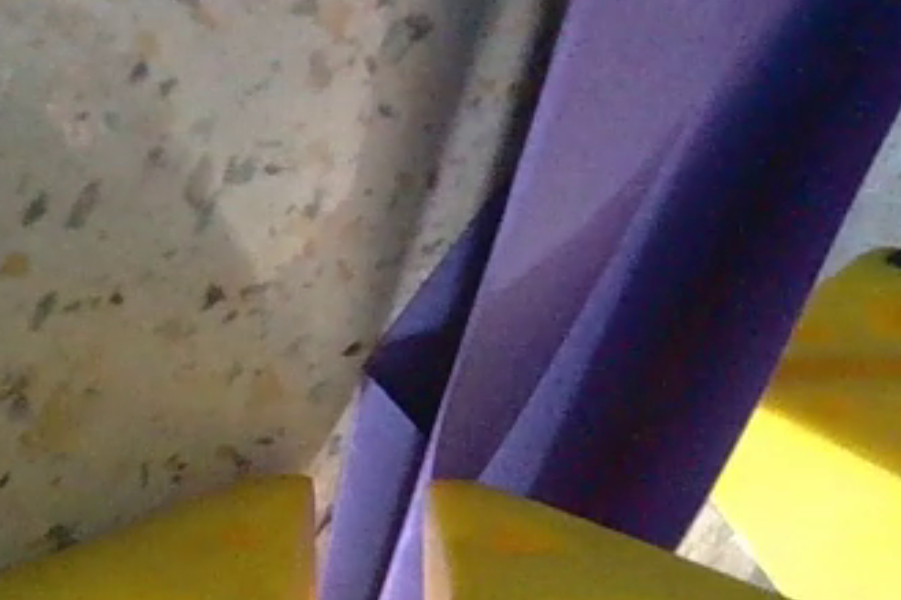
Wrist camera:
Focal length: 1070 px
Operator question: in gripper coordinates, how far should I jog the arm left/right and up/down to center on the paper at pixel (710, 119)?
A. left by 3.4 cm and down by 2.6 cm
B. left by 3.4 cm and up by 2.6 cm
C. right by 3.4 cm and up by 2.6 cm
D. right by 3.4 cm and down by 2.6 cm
C
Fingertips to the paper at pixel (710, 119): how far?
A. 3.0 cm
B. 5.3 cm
B
